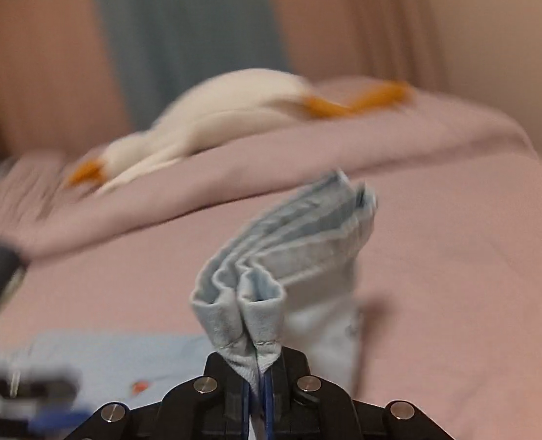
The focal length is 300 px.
### The bed at 477,304 is how far from the camera?
21.2 centimeters

